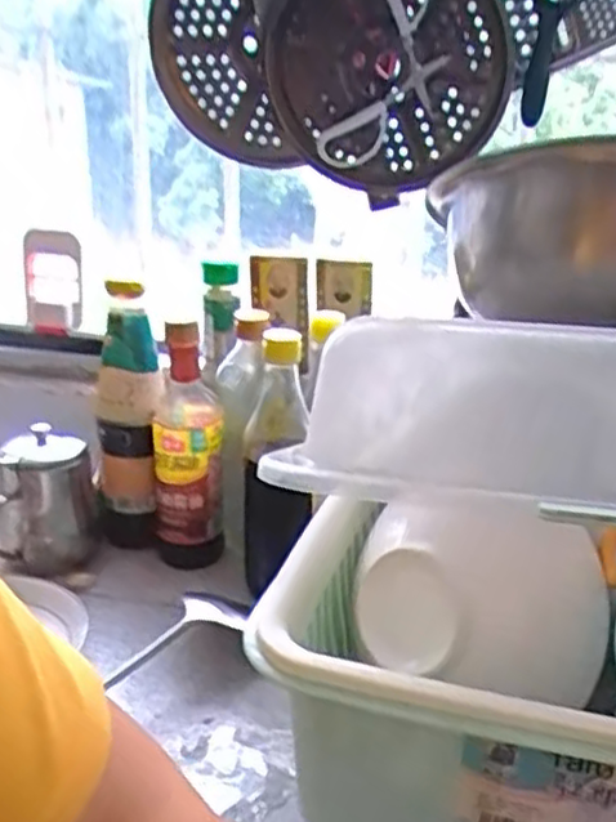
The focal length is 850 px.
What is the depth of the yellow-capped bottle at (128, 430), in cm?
80.5
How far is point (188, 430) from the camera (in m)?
0.763
